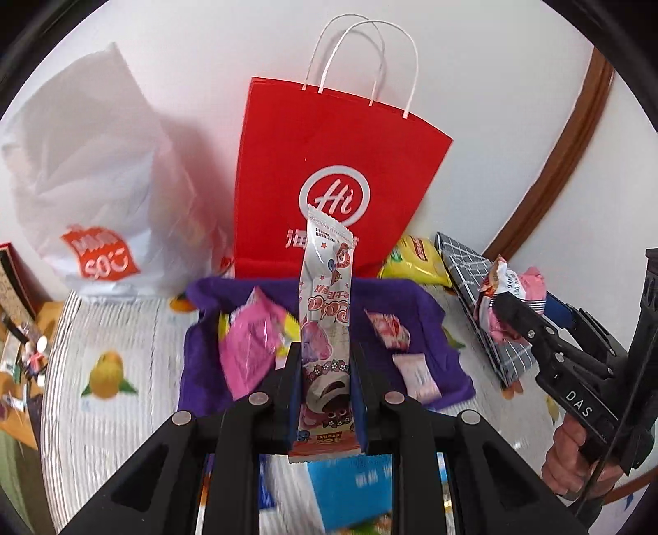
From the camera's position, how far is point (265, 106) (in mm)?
181

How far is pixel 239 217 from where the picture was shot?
0.893 ft

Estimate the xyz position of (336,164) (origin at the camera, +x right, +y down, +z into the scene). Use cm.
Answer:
(1.3, -12.8, 24.5)

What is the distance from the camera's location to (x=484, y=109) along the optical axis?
29.5 centimetres

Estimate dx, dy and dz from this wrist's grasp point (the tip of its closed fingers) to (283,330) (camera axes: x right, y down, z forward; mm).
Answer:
(-42, 12, 129)

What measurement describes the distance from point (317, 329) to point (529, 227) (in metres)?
0.71

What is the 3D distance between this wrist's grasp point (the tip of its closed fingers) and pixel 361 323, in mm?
233

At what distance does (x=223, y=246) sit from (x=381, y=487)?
0.37 metres

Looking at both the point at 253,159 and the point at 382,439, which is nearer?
the point at 382,439

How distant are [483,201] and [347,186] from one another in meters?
0.41

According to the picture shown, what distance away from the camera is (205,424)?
69 millimetres

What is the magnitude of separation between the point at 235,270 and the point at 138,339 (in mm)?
164

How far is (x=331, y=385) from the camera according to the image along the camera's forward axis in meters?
0.10

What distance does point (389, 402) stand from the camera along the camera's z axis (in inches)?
2.97

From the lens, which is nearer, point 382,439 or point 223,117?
point 382,439

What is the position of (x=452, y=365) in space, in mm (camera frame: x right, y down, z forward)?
(180, 112, 311)

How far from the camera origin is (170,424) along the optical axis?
0.198 ft

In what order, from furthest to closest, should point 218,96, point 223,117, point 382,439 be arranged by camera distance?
1. point 223,117
2. point 218,96
3. point 382,439

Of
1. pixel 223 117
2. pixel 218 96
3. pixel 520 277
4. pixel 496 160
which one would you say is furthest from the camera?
pixel 496 160

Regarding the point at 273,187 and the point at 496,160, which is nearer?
the point at 273,187

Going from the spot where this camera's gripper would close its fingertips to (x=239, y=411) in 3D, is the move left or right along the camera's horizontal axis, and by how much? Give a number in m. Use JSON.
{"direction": "left", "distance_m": 0.026}

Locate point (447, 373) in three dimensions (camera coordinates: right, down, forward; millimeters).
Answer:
(173, 121, 309)

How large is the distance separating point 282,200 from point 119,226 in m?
0.18

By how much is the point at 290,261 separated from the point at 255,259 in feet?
0.16

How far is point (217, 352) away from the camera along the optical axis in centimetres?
25.4

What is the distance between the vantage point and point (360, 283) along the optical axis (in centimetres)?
37.4

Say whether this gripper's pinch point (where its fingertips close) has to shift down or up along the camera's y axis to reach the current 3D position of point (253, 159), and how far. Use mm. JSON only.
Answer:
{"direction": "up", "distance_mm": 160}
